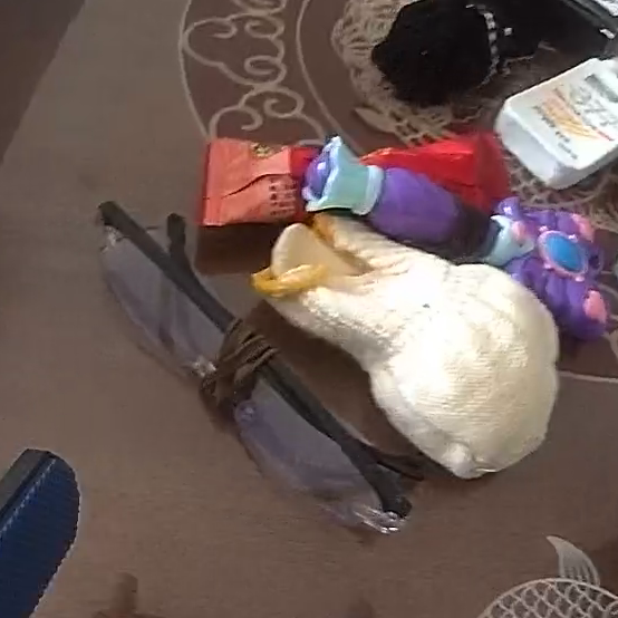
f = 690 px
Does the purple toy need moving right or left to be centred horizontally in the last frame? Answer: left
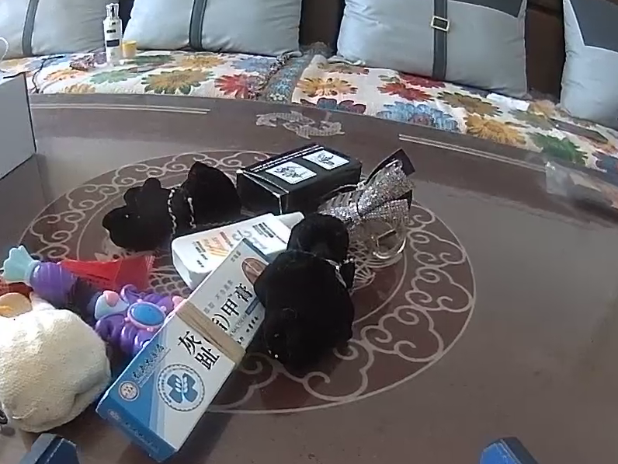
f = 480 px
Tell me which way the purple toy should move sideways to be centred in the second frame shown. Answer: right
